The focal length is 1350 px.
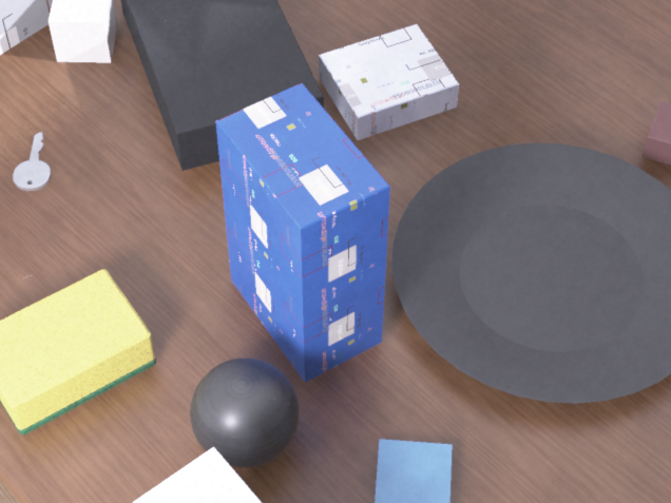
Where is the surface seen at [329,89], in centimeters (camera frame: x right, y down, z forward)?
(-0.4, -12.4, 102.7)

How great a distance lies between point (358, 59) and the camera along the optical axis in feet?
3.346

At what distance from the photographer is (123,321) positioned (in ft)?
2.825

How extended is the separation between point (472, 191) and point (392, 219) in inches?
2.35

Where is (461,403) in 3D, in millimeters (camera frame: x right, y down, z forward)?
(81, 97, 868)

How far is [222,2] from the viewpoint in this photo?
1036 mm

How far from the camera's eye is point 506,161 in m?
0.973

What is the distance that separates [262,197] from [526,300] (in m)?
0.224

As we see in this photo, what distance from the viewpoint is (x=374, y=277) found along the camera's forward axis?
83.0 cm

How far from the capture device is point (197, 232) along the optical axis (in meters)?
0.952

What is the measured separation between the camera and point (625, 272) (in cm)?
92.7

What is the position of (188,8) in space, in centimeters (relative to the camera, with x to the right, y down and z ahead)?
(-11.3, -18.6, 103.1)

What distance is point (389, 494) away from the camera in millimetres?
817

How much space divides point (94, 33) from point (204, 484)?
0.438m

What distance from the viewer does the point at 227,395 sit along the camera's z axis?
79.5cm

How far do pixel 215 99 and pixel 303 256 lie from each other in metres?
0.243

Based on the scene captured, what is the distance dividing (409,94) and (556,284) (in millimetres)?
185
